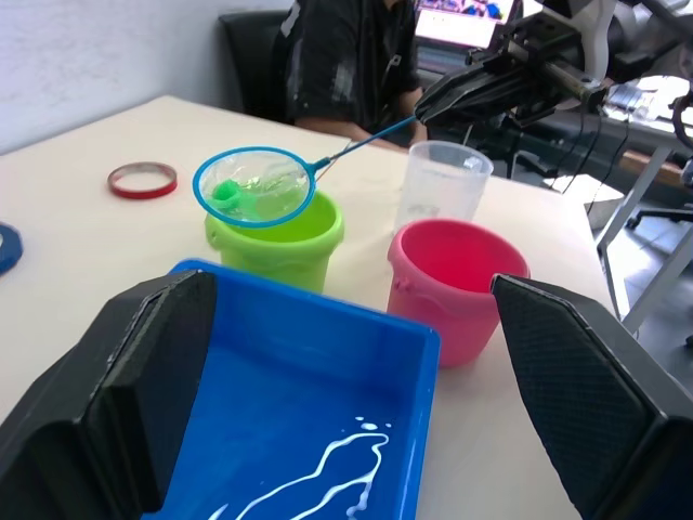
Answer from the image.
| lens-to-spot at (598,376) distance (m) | 0.063 |
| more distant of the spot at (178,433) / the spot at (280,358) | spot at (280,358) |
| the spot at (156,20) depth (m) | 0.825 |
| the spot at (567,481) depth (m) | 0.071 |
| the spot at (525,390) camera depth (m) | 0.085 |
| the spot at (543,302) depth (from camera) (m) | 0.078 |
